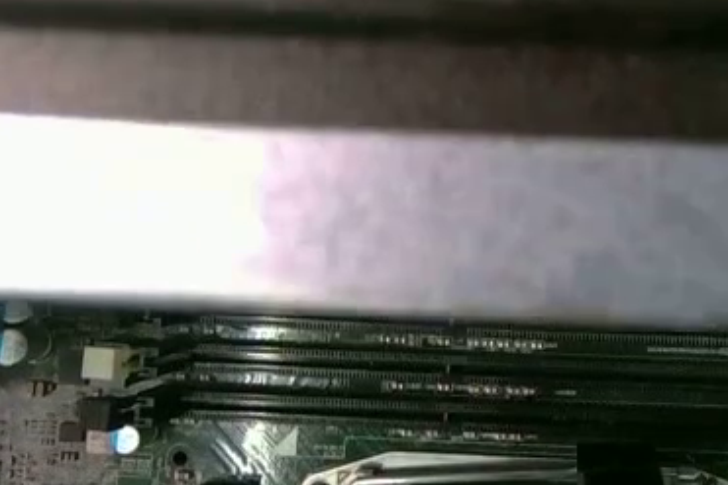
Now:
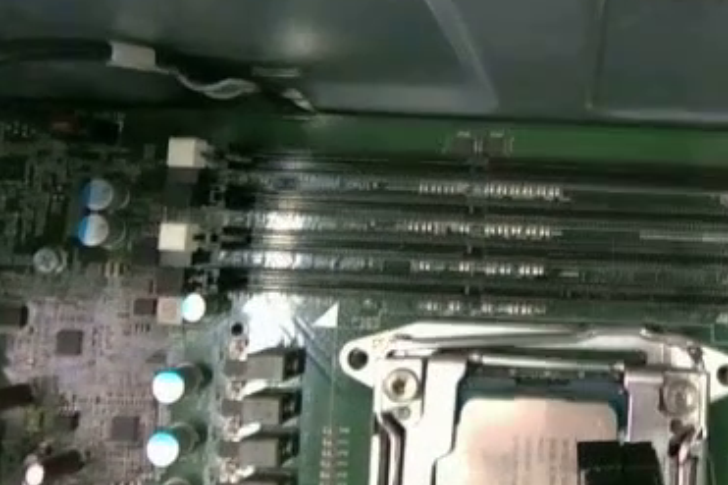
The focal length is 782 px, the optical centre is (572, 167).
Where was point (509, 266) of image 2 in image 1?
[494, 384]
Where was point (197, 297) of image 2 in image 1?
[129, 430]
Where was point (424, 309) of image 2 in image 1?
[397, 434]
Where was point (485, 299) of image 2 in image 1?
[467, 424]
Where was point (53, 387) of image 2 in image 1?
out of view
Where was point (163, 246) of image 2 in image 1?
[88, 374]
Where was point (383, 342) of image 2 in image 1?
[349, 475]
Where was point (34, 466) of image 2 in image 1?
out of view
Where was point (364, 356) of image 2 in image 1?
out of view
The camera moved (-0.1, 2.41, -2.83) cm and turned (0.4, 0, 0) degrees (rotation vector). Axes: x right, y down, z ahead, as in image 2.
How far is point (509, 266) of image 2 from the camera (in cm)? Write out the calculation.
Same point in image 1: (494, 384)
Lens distortion: small
Without the rotation = (494, 384) rotated by (-0.4, 0, 0) degrees = (494, 390)
Shift in y = 390 − 266 = 124 px
Pixels from centre = 390 − 167 = 223 px
Depth = (focal length × move down − pixels from centre × move ahead) ÷ shift = (782 × 2.41 − 223 × (-2.83)) ÷ 124 = (1884.62 − (-631.09)) ÷ 124 = 2515.71 ÷ 124 = 20.3 cm
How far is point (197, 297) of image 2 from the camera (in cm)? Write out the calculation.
Same point in image 1: (129, 430)
Lens distortion: small
Without the rotation = (129, 430) rotated by (-0.4, 0, 0) degrees = (128, 436)
Shift in y = 436 − 297 = 139 px
Pixels from centre = 436 − 167 = 269 px
Depth = (focal length × move down − pixels from centre × move ahead) ÷ shift = (782 × 2.41 − 269 × (-2.83)) ÷ 139 = (1884.62 − (-761.27)) ÷ 139 = 2645.89 ÷ 139 = 19.0 cm
